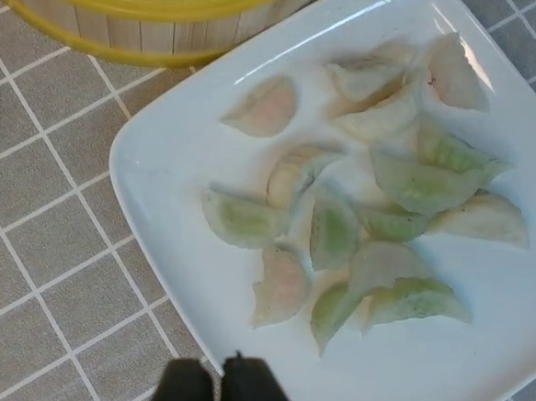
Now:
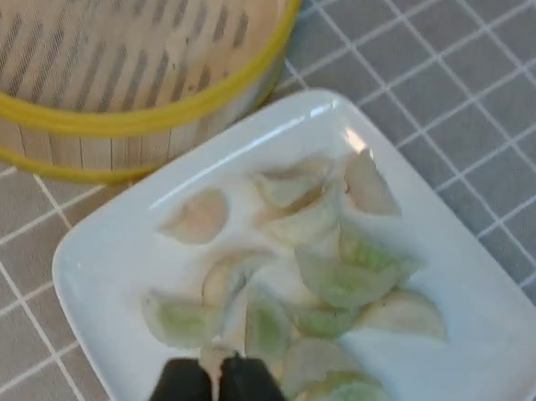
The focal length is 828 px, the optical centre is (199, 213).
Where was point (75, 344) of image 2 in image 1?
[132, 238]
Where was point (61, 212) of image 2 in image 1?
[118, 97]
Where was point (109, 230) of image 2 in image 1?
[169, 119]
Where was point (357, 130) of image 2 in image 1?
[447, 14]
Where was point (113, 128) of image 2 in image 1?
[176, 12]
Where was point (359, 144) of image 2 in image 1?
[447, 29]
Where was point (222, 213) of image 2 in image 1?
[292, 103]
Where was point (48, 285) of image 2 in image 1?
[104, 175]
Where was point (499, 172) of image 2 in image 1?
out of view
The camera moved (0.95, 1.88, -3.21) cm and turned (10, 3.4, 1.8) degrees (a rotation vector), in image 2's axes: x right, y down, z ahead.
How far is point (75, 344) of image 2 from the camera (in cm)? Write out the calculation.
In image 1: (132, 238)
Lens distortion: small
With the camera's turn undone = (132, 238) rotated by (-10, -3.4, -1.8) degrees = (83, 389)
Disparity in y = 389 − 344 = 45 px
Pixels from centre = 389 − 213 = 176 px
Depth = (focal length × move down − pixels from centre × move ahead) / disparity = (828 × 1.88 − 176 × (-3.21)) / 45 = (1556.64 − (-564.96)) / 45 = 2121.6 / 45 = 47.1 cm
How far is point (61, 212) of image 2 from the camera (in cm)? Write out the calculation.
In image 1: (118, 97)
Lens distortion: small
With the camera's turn undone = (118, 97) rotated by (-10, -3.4, -1.8) degrees = (68, 245)
Disparity in y = 245 − 212 = 33 px
Pixels from centre = 245 − 213 = 32 px
Depth = (focal length × move down − pixels from centre × move ahead) / disparity = (828 × 1.88 − 32 × (-3.21)) / 33 = (1556.64 − (-102.72)) / 33 = 1659.36 / 33 = 50.3 cm
